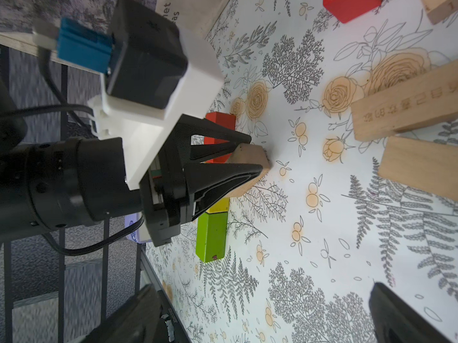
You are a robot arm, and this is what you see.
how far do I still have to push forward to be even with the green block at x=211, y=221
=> 6.4 in
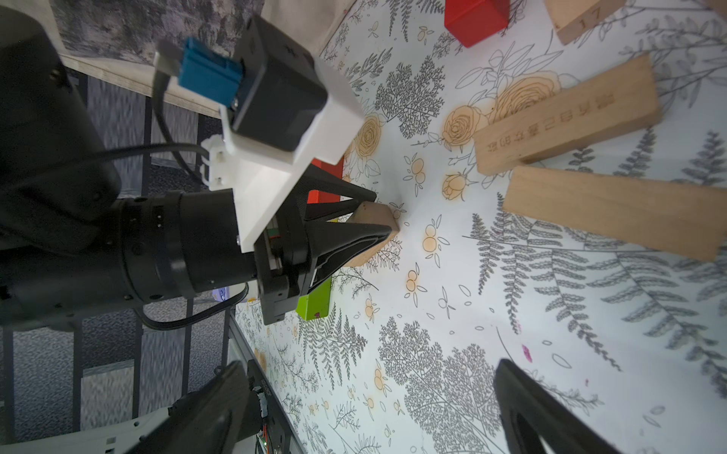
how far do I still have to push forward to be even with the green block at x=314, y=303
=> 6.5 in
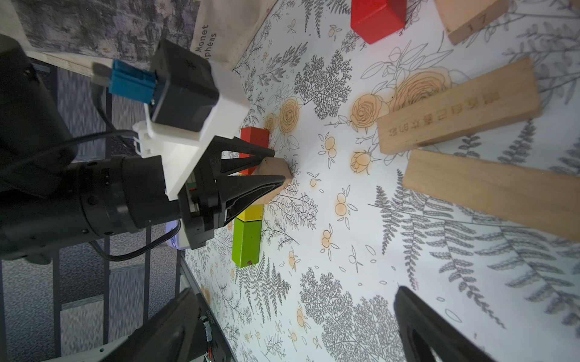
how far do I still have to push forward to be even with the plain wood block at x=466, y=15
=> 3.0 in
